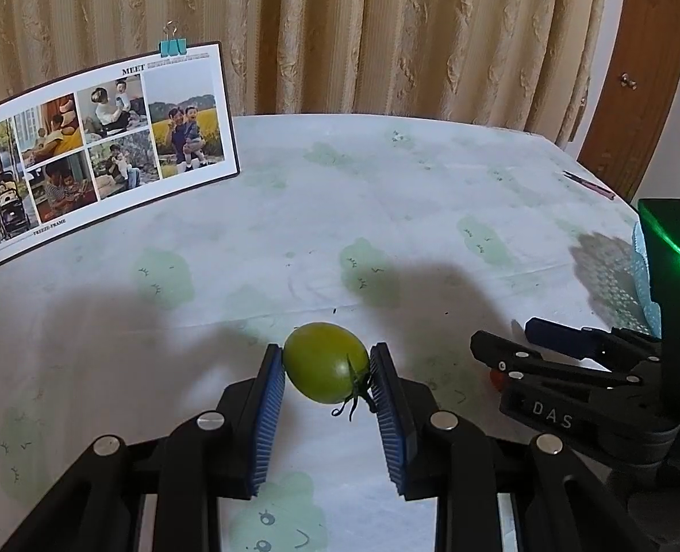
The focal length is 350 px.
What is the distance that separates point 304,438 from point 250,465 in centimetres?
11.4

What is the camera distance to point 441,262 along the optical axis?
283 mm

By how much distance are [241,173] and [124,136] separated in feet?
0.427

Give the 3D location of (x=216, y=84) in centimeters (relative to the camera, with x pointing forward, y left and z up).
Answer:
(29.5, 11.9, 18.7)

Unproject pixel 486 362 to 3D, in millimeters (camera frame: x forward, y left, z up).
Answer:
(197, -88, -52)

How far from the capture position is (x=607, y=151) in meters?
1.443

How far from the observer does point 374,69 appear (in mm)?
733

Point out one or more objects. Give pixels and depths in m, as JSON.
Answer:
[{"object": "photo board", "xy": [95, 143], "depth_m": 0.246}, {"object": "tablecloth", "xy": [388, 207], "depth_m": 0.331}]

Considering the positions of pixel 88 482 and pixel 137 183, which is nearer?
pixel 88 482

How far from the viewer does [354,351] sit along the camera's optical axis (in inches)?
4.41

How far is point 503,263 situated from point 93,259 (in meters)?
0.351

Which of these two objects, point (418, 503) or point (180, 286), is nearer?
point (418, 503)

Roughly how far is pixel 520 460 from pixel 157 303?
22.9cm

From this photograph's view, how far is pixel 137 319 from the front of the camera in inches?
8.26

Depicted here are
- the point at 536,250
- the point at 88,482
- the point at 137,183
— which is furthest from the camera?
the point at 536,250

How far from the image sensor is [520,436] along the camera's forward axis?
0.582ft

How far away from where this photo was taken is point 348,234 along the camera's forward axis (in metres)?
0.295

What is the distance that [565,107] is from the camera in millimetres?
919
